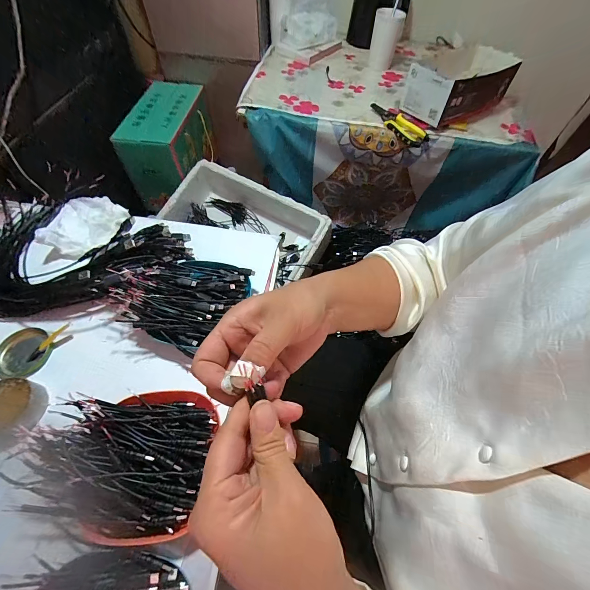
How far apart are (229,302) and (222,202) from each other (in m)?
0.589

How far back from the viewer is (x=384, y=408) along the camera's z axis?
290mm

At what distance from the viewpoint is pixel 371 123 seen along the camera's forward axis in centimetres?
70.4

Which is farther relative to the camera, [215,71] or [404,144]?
[215,71]

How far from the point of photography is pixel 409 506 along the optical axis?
0.226 metres

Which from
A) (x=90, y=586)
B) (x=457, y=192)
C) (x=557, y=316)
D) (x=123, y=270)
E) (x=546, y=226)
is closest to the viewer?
(x=557, y=316)

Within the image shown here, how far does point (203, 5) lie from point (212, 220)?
0.537 meters

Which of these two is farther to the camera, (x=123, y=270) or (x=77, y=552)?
(x=123, y=270)

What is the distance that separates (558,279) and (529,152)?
73.9 centimetres

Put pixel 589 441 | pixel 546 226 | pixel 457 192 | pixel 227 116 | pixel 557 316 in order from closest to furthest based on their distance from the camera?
1. pixel 589 441
2. pixel 557 316
3. pixel 546 226
4. pixel 457 192
5. pixel 227 116

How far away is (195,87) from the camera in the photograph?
87.6cm

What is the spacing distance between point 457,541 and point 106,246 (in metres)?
0.556

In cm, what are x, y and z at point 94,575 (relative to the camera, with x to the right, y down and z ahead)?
(-17.5, 24.4, 25.5)

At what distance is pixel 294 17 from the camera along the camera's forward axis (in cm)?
83.3

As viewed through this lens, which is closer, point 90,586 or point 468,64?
point 90,586

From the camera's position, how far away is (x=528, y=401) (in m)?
0.179

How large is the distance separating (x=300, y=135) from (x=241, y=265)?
0.398 m

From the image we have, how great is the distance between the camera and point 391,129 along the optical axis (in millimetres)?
691

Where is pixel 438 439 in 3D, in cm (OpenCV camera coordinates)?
(11.0, 11.1, 22.4)

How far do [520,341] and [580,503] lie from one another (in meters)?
0.087

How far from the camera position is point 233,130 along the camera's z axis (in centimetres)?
98.3

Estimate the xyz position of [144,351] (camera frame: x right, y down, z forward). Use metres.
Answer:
(-0.206, 0.077, 0.402)

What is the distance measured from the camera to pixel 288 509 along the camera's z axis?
0.501ft
